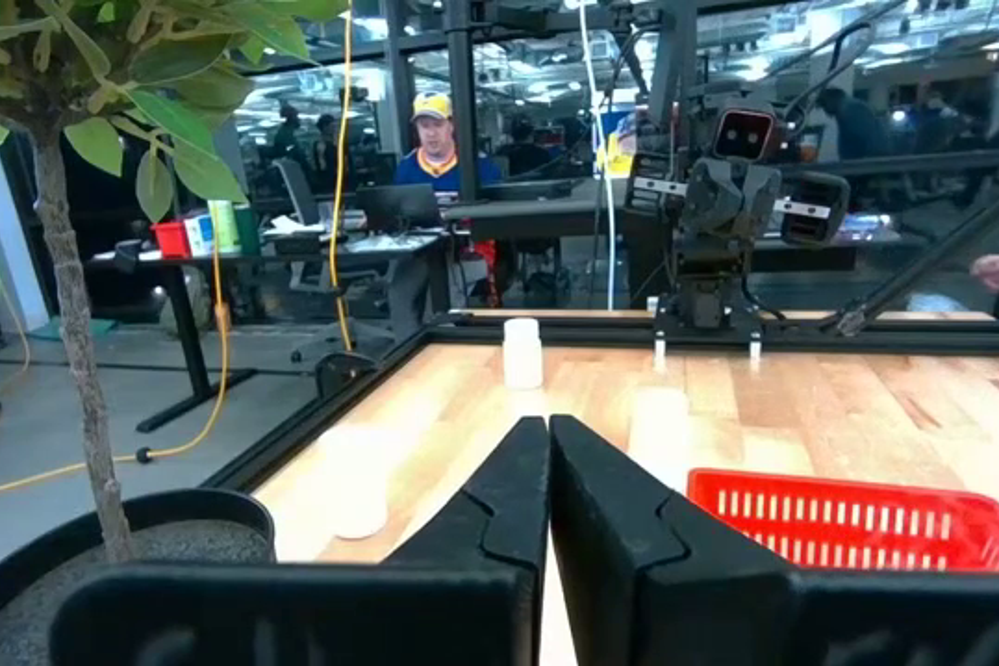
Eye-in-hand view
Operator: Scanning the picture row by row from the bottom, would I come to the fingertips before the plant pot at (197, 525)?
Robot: No.
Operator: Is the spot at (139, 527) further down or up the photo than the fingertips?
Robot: Down.
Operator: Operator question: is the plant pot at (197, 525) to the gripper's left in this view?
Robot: Yes.
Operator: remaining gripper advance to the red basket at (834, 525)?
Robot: Approx. 18.2 centimeters.
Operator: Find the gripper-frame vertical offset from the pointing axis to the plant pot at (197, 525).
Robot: Down by 12.7 centimeters.
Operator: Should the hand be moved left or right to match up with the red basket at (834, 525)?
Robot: Right.
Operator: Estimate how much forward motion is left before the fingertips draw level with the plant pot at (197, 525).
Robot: Approx. 14.3 centimeters.
